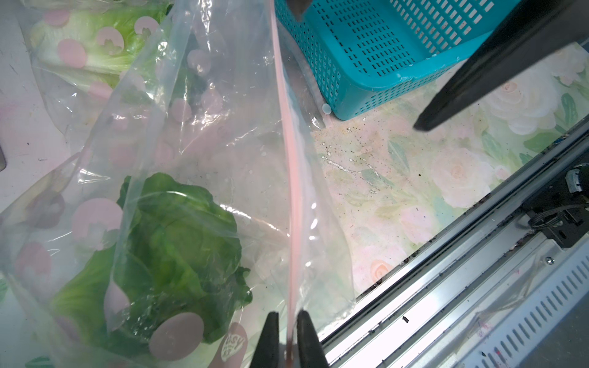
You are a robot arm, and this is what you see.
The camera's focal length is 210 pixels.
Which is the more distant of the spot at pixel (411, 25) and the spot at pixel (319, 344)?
Farther: the spot at pixel (411, 25)

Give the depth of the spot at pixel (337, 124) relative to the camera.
Estimated at 306 mm.

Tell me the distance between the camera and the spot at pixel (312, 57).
I'd estimate 282 mm.

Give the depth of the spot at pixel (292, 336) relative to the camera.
Approximately 81 mm.

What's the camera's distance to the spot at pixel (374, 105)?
Somewhere near 298 mm.

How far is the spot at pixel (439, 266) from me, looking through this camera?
I'd estimate 268 mm.

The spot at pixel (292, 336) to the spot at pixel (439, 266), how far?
Best guess: 273 mm.

